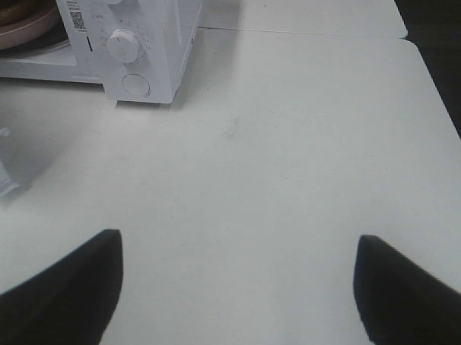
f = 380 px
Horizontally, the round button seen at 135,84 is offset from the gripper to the left.
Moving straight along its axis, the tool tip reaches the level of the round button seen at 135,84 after 41cm.
